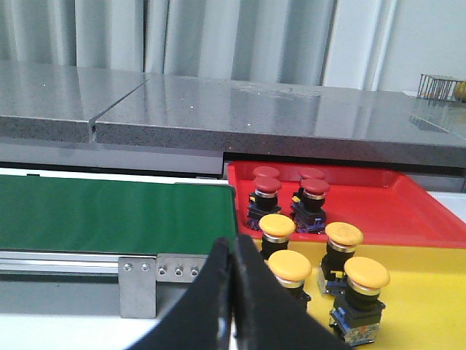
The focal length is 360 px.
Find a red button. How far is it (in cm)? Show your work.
Location: (266, 184)
Endpoints: (254, 184), (281, 184)
Apparent size = 281 − 254 = 27 px
True size ≈ 3.5 cm
Distance = focal length × true size / apparent size = 360 × 3.5 / 27 = 46.7 cm
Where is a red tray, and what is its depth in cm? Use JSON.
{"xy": [381, 200], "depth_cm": 61.6}
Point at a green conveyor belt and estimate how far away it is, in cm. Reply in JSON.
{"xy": [49, 214], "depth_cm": 36.9}
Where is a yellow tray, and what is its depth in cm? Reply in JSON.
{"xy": [424, 295], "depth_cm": 39.9}
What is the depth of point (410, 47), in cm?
118.9
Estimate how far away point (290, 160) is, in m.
0.655
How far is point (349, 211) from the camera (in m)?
0.571
